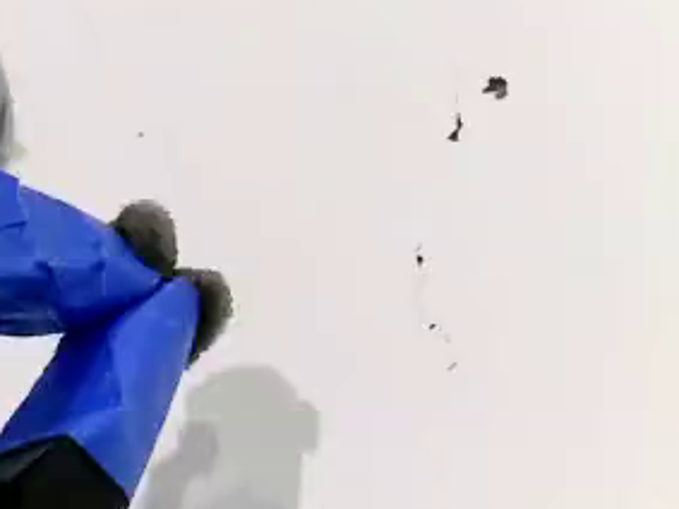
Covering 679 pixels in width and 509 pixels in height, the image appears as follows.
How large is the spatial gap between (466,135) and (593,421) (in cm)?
4.8

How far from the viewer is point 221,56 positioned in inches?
7.77

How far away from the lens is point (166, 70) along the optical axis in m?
0.202

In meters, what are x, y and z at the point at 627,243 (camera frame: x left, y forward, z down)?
(-0.039, 0.152, -0.002)

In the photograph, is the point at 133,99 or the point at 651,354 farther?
the point at 133,99

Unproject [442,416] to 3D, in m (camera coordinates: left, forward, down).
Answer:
(-0.014, 0.155, 0.023)

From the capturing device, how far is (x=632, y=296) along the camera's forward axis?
0.149 meters

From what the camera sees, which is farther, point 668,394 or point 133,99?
point 133,99

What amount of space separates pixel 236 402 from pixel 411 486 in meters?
0.032

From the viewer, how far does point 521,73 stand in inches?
6.61

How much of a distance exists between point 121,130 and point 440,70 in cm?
6.4

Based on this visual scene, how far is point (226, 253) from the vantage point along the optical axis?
18.1 centimetres

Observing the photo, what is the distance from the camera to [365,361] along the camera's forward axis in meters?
0.164

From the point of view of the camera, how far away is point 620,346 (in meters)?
0.148

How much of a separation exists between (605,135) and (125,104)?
0.302ft

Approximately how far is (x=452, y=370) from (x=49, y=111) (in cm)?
10.3

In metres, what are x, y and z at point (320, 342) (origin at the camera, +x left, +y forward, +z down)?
(0.003, 0.168, 0.013)

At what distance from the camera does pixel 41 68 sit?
218 millimetres

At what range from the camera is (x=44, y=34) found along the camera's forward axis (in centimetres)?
22.1

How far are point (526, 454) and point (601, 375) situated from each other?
0.57 inches
